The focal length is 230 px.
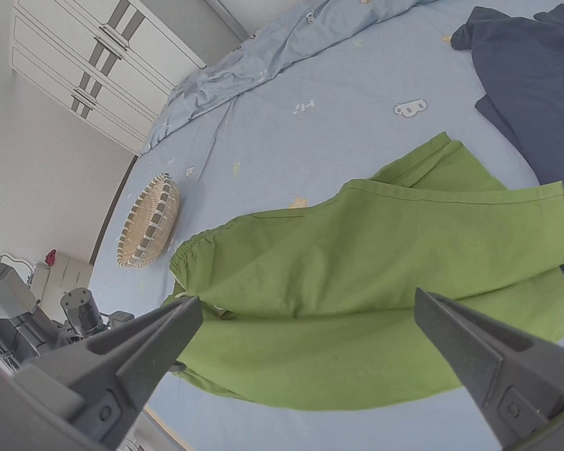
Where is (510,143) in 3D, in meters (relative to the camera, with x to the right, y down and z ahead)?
(0.272, -0.086, 0.185)

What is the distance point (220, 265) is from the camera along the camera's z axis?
0.314 metres

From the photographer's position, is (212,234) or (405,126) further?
(212,234)

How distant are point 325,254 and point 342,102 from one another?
11.79 inches

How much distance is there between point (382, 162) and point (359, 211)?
0.101 metres

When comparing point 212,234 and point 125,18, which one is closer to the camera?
point 212,234

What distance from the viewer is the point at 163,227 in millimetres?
496

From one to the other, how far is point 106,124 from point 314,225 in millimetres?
2437

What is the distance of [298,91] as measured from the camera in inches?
18.92

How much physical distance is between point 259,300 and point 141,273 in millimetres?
515

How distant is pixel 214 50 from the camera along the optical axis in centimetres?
117.9

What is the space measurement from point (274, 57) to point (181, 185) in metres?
0.471

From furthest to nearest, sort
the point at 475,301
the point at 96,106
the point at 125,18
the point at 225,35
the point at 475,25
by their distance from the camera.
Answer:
1. the point at 96,106
2. the point at 225,35
3. the point at 125,18
4. the point at 475,25
5. the point at 475,301

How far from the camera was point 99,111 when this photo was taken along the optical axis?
1.577 m

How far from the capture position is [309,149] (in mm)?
387

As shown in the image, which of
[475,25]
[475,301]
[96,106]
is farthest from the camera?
[96,106]

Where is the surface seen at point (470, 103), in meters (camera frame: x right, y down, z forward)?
(0.263, -0.161, 0.229)

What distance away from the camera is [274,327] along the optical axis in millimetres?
247

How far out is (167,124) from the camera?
0.961 m

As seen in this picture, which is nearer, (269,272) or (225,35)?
(269,272)

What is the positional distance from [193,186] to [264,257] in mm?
419

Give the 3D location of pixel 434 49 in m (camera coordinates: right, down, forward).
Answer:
(0.277, -0.312, 0.286)

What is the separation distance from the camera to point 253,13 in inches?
46.59
